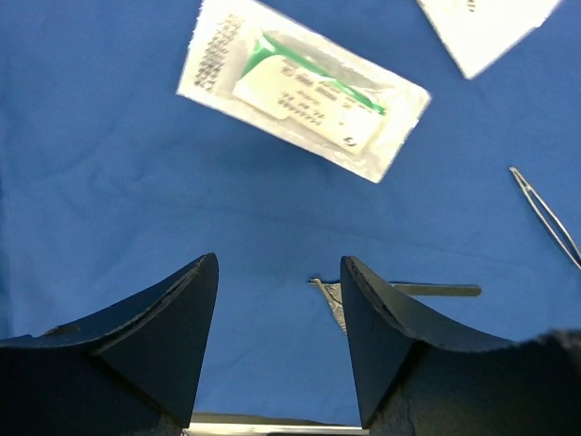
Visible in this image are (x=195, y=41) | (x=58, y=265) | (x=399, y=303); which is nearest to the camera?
(x=399, y=303)

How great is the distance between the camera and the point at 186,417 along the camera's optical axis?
0.356 feet

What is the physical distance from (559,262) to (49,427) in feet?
0.99

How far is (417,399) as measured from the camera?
0.06 meters

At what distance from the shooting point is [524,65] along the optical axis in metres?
0.21

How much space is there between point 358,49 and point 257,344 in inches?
8.47

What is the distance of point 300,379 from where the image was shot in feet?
0.98

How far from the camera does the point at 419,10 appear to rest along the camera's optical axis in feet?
0.63

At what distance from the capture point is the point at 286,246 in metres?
0.25

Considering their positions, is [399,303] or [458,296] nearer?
[399,303]

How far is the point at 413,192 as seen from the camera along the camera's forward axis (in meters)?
0.23

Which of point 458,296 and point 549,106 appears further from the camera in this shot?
point 458,296

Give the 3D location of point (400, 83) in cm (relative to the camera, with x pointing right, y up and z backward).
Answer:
(6.0, 7.3, -20.2)

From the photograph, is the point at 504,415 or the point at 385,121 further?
the point at 385,121

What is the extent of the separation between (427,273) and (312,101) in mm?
143

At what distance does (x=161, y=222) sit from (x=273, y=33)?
13.3 cm

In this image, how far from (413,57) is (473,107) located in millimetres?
47

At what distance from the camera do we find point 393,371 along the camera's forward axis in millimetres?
74

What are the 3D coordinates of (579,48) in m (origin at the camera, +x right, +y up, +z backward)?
(0.160, 0.093, -0.202)

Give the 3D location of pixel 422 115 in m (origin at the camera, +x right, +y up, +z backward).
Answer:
(0.077, 0.060, -0.216)

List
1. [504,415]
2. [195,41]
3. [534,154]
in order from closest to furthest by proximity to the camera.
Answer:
[504,415], [195,41], [534,154]

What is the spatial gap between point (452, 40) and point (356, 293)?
0.16 m

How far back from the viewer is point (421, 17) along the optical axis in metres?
0.20
